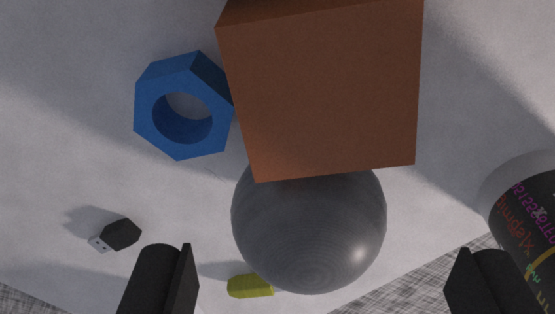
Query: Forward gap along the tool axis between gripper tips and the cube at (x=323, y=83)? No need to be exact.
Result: 3 centimeters
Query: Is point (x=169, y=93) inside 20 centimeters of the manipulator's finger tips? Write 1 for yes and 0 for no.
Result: 1
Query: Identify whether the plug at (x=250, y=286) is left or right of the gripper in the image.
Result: Left
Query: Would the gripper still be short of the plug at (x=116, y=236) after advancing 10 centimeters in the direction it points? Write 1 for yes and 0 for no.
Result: 0
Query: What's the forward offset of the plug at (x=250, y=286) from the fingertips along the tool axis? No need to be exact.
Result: 8 centimeters
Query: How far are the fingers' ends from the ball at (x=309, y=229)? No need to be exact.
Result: 3 centimeters
